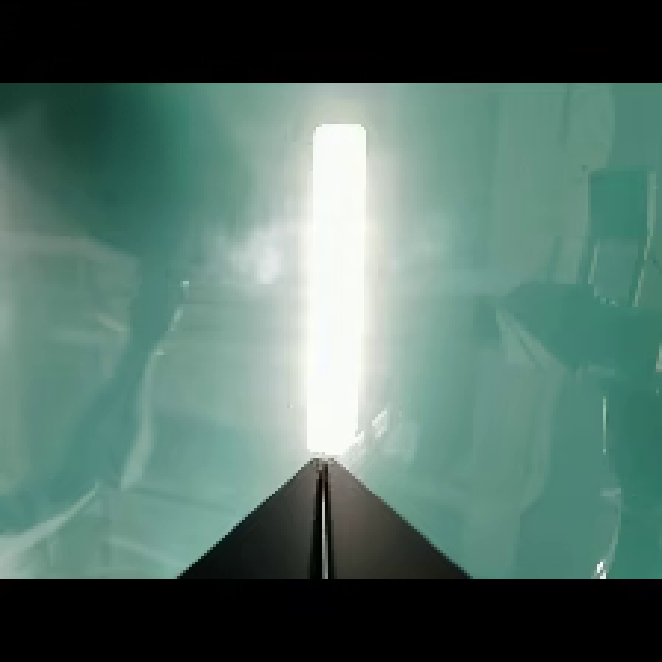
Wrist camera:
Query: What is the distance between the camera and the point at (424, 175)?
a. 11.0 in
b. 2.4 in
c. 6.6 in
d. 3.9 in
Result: a
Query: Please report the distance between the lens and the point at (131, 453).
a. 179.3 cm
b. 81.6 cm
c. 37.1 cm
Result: c
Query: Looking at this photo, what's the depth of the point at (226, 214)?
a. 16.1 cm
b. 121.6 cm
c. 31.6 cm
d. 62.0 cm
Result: c
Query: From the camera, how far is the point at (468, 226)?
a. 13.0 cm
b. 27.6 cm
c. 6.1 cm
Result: b
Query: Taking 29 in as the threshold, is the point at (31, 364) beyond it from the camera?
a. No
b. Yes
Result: a
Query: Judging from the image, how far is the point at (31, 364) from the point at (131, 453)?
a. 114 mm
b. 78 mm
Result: b
